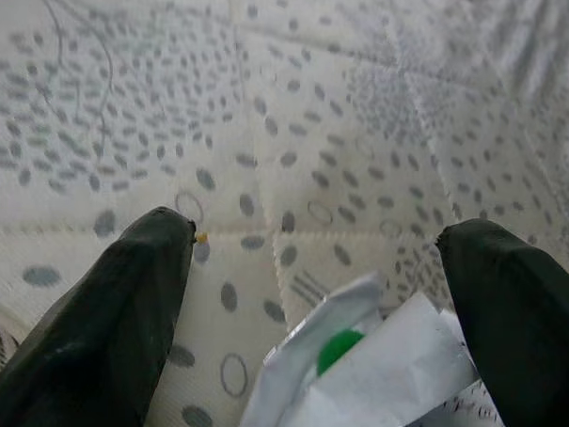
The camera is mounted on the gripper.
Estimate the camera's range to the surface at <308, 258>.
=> The estimated depth of the surface at <308, 258> from the camera is 5.4 in.
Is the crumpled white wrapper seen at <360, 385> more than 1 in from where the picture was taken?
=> Yes
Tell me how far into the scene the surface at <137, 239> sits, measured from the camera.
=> Judging by eye, the surface at <137, 239> is 3.1 in from the camera.
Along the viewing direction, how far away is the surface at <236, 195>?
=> The estimated depth of the surface at <236, 195> from the camera is 5.3 in.
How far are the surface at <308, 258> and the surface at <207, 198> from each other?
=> Measured point to point, the surface at <308, 258> and the surface at <207, 198> are 1.6 in apart.
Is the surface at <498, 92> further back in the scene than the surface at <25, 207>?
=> Yes
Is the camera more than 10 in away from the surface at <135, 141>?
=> No
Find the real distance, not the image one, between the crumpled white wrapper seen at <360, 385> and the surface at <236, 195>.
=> Measured point to point, the crumpled white wrapper seen at <360, 385> and the surface at <236, 195> are 2.9 in apart.
